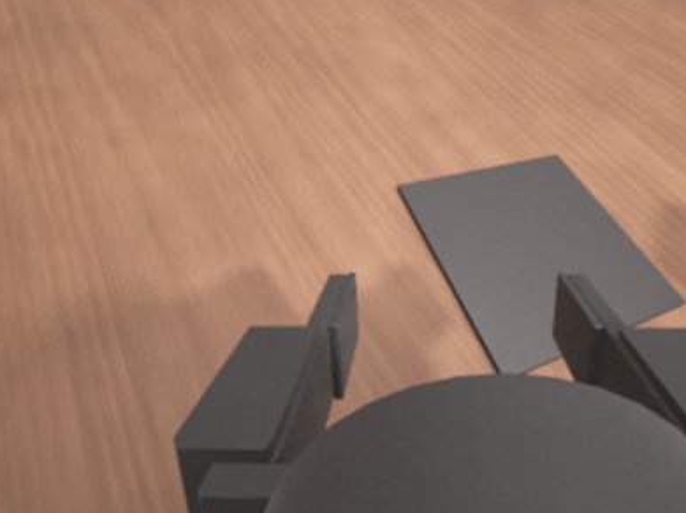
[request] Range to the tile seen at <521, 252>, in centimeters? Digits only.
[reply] 19.4
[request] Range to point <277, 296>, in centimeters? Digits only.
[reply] 18.0
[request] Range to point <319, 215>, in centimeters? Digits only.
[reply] 20.4
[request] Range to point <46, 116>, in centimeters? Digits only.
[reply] 22.8
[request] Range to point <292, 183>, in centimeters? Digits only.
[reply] 21.4
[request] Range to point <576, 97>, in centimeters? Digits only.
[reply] 27.8
